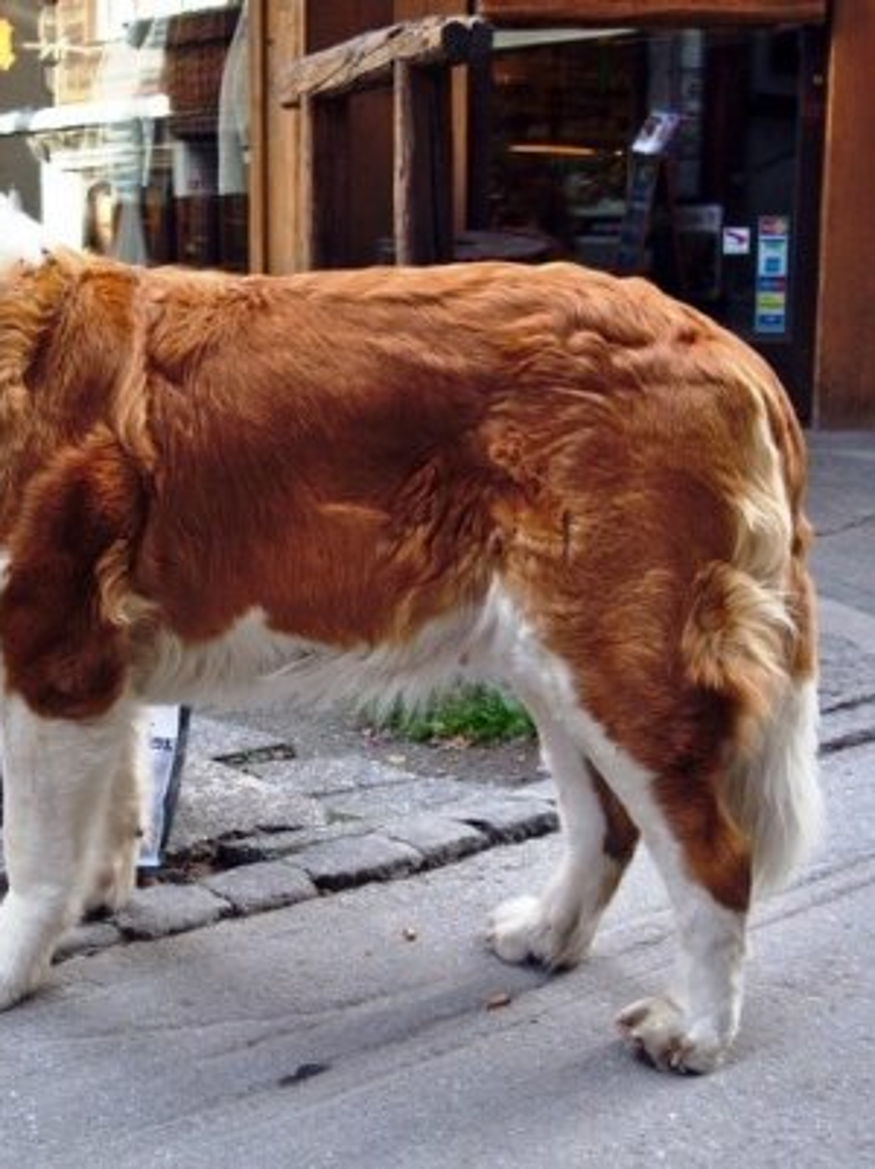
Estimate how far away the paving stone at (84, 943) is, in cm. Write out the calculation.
Edges: (55, 956), (119, 931)
Real size ≈ 15.5 cm
Size in pixels = √((119 - 55)² + (956 - 931)²) = 69 px
Focal length ≈ 1790 px
Depth = focal length × real size / size in pixels = 1790 × 15.5 / 69 = 402.1 cm
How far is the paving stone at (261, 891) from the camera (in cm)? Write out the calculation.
Edges: (215, 893), (308, 873)
Real size ≈ 22.9 cm
Size in pixels = √((308 - 215)² + (893 - 873)²) = 95 px
Depth = focal length × real size / size in pixels = 1790 × 22.9 / 95 = 431.5 cm
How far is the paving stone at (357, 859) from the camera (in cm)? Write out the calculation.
Edges: (306, 872), (413, 848)
Real size ≈ 27.5 cm
Size in pixels = √((413 - 306)² + (872 - 848)²) = 110 px
Depth = focal length × real size / size in pixels = 1790 × 27.5 / 110 = 447.5 cm
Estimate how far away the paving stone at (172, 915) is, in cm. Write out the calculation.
Edges: (118, 928), (227, 901)
Real size ≈ 26.2 cm
Size in pixels = √((227 - 118)² + (928 - 901)²) = 112 px
Depth = focal length × real size / size in pixels = 1790 × 26.2 / 112 = 418.7 cm
